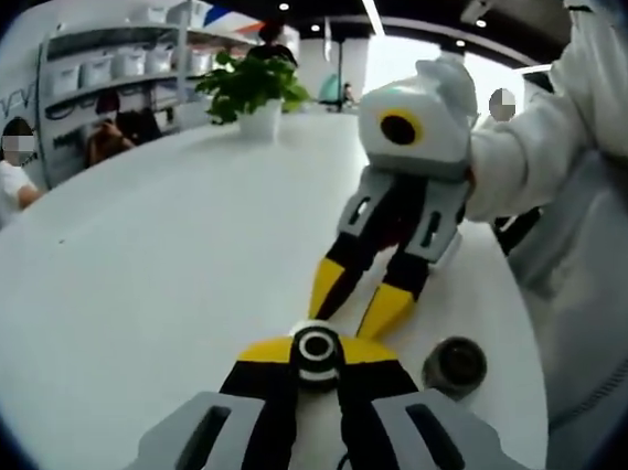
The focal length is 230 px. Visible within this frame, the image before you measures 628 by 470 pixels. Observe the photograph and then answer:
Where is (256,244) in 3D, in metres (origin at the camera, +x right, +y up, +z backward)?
(-0.057, -0.009, -0.228)

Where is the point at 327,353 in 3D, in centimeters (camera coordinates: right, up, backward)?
(0.7, -6.4, -11.5)

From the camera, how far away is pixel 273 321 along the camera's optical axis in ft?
0.506

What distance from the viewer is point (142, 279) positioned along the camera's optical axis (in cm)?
17.3

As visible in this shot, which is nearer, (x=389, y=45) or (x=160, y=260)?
(x=160, y=260)

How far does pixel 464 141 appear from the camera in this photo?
0.375 feet

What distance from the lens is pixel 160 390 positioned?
0.319 feet

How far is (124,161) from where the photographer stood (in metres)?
0.560

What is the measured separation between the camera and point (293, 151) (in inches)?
21.10

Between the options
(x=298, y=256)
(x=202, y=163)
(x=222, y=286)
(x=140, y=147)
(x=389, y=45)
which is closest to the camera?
(x=222, y=286)

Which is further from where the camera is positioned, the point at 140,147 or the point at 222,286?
the point at 140,147

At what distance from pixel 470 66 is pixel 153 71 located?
535.0 centimetres

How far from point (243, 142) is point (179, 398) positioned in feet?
2.179

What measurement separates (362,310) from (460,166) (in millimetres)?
122

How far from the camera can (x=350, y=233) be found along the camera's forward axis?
0.533 ft

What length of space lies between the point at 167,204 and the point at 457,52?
556.9 cm

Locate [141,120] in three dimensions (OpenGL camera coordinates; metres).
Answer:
(-1.204, 0.791, -1.163)

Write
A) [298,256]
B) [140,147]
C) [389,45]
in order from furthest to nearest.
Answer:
[389,45] → [140,147] → [298,256]

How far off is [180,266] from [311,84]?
17.271 ft

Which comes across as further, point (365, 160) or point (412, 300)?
point (365, 160)

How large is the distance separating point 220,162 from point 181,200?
0.189 meters

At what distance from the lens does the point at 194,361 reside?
0.120 m

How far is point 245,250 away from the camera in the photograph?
0.716 feet
